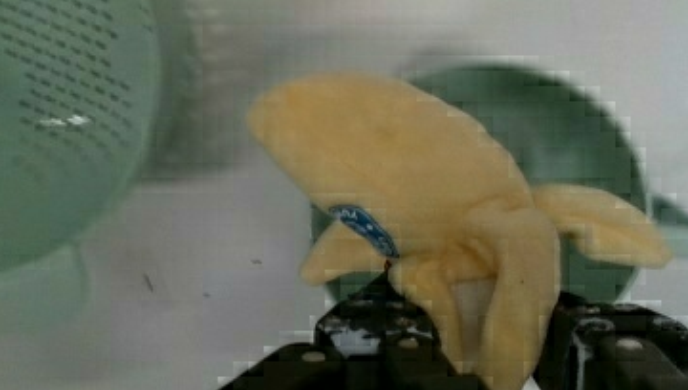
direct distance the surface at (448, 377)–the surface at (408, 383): 0.6 cm
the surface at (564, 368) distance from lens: 13.5 cm
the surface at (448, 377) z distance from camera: 9.2 cm
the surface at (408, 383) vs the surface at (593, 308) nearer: the surface at (408, 383)
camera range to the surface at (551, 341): 14.3 cm
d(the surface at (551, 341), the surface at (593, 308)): 1.3 cm
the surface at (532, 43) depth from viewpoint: 27.7 cm
